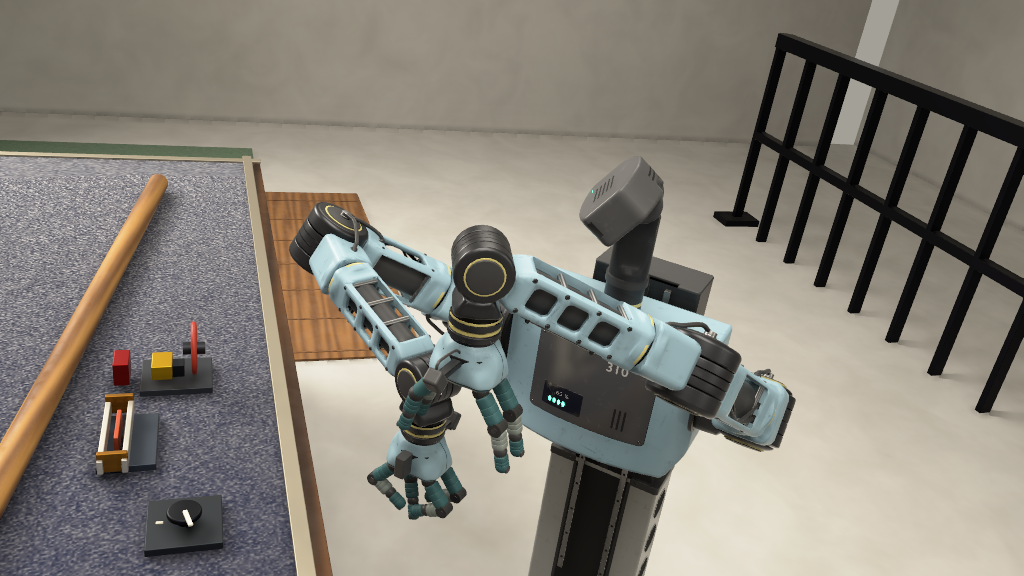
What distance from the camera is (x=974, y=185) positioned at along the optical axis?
6.63 meters

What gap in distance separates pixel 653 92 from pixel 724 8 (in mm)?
819

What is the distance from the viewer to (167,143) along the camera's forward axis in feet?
17.93

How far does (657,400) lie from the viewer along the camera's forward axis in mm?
1303

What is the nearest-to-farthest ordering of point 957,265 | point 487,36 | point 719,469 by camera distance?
point 719,469 < point 957,265 < point 487,36

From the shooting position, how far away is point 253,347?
200.7cm

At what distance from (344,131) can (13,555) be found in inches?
198.94

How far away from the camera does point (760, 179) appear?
6.51m

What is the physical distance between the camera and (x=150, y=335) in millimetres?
1993

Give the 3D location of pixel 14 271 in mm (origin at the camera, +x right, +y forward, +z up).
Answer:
(-1228, 2169, 41)

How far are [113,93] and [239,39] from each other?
0.88 m

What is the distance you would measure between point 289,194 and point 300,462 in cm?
347.6

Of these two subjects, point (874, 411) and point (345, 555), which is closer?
point (345, 555)

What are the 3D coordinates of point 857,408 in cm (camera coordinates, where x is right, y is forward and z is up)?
(145.9, 371.1, -50.9)

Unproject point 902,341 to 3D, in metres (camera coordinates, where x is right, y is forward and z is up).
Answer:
(1.935, 4.356, -0.265)

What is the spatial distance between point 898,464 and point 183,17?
4.89 meters

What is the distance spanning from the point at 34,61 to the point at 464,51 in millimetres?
2780

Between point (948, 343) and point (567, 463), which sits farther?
point (948, 343)

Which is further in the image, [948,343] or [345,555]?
[948,343]

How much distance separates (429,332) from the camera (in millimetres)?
3795

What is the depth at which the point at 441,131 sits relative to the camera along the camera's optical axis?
6496 millimetres

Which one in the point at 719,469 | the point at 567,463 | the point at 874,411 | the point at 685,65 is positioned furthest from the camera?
the point at 685,65

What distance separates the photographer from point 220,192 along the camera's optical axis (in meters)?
2.80
